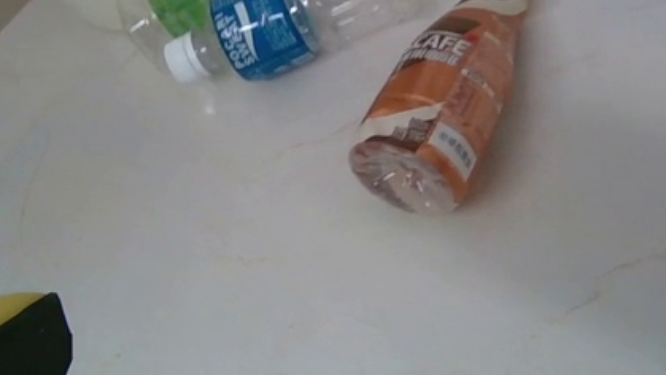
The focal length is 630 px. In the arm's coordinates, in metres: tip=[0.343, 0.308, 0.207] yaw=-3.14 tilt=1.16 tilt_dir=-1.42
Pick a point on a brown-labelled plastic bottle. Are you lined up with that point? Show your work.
Brown-labelled plastic bottle: pixel (442, 115)
Spot straight below the gripper: below the picture
Gap right in the picture ~ -0.010 m
Gap up in the picture ~ 0.138 m
Picture right, in the arm's axes = (cos(yaw), sin(yaw)) = (cos(-3.14), sin(-3.14)) = (-1.000, -0.002)
Picture up, in the arm's axes = (-sin(yaw), cos(yaw)) = (0.002, -1.000)
Move = gap right * picture right + gap up * picture up = -0.010 * (-1.000, -0.002) + 0.138 * (0.002, -1.000) = (0.010, -0.138) m
New position = tip + move = (0.343, 0.308) + (0.010, -0.138) = (0.353, 0.170) m
Distance to move = sqrt(0.010**2 + (-0.138)**2) = 0.138 m
Lined up (within 0.02 m)? 0.138 >= 0.02, so no
